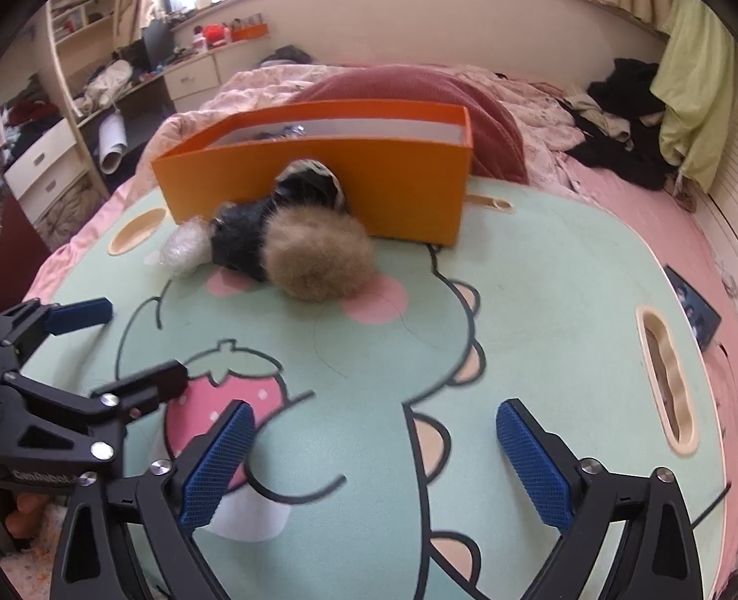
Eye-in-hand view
How far into the scene is point x=276, y=224, counting from the camera?
A) 29.3 cm
B) 13.7 cm
B
Checking: how far is the red cushion near x=410, y=87 from my camera right now?
A) 13.2 cm
B) 25.2 cm
B
closer to camera: point x=278, y=496 or the fur ball near x=320, y=254?
A) the fur ball near x=320, y=254
B) point x=278, y=496
B
How far off is point x=172, y=221 from whoever took this picture?
A) 24.0 cm
B) 52.7 cm
C) 11.0 cm
A
distance camera point x=125, y=368
A) 13.4 cm
B) 7.5 cm
A
Give the 3D distance separating the red cushion near x=410, y=87 and the fur ball near x=320, y=254.
A) 12.4 cm
B) 23.7 cm
C) 6.4 cm
B
Which one's further back, point x=320, y=59 or point x=401, y=269?
A) point x=320, y=59
B) point x=401, y=269
A
I want to know how far point x=440, y=294 is from the camera.
A) 35.2 cm
B) 16.1 cm
B
